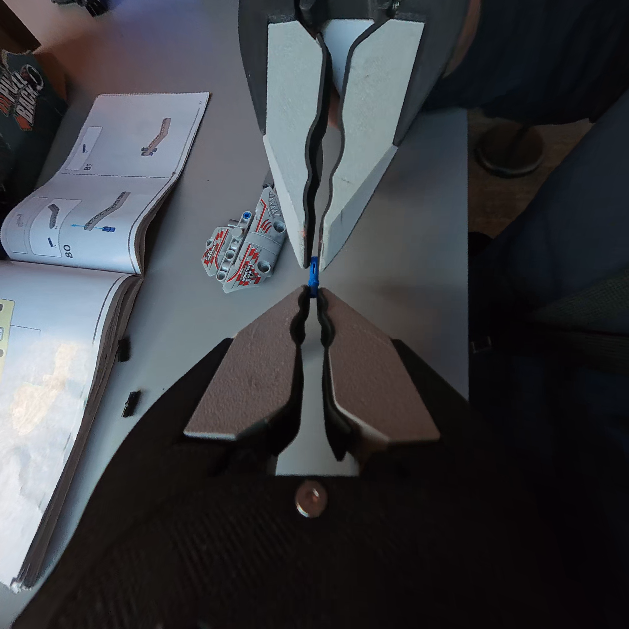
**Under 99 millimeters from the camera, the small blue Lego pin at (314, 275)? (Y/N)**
N

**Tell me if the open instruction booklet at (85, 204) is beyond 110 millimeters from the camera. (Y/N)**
Y

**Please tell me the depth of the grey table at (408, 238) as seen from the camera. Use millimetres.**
184

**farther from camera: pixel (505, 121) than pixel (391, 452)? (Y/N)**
Y

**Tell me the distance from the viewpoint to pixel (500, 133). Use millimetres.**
1035

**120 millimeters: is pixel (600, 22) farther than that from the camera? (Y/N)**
Y

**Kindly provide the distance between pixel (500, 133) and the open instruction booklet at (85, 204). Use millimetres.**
1377

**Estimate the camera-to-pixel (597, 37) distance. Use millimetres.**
173

